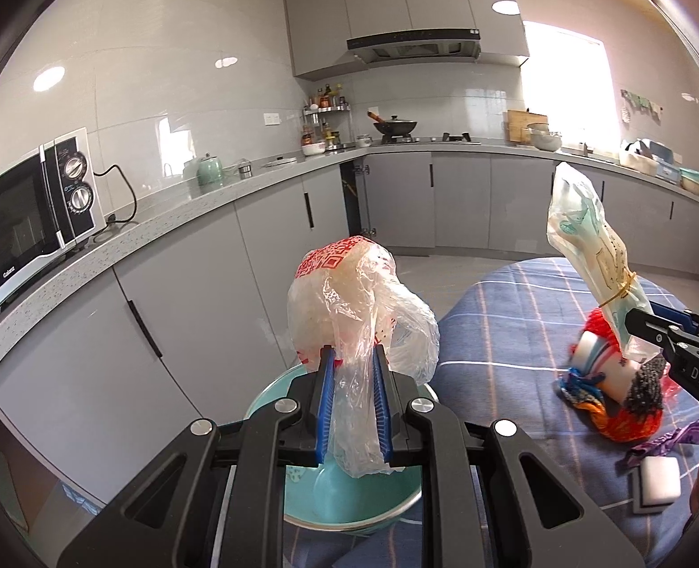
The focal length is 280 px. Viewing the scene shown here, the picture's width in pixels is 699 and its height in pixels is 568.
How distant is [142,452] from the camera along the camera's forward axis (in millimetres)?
407

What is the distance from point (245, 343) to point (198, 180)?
0.867m

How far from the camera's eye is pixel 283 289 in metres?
0.967

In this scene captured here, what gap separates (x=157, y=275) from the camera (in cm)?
48.9

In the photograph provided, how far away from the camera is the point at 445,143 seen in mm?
1478

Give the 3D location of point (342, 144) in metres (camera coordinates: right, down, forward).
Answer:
(-0.061, -1.177, 2.121)

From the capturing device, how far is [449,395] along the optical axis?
252 millimetres

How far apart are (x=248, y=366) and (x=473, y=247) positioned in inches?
62.51

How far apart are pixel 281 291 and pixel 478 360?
0.785 m

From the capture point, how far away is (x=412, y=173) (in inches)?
64.18

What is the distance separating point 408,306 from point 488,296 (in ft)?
1.070

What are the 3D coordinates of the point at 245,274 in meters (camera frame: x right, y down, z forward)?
(-0.307, -0.029, 0.771)

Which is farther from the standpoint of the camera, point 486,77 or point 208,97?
point 486,77

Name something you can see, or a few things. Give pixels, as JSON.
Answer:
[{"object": "teal bowl", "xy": [350, 505]}, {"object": "clear plastic bag", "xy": [350, 305]}]

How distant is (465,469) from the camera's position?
0.049 m

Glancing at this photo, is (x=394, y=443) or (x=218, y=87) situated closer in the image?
(x=394, y=443)

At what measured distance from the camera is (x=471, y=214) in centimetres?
163.9

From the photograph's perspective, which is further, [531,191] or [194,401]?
[531,191]
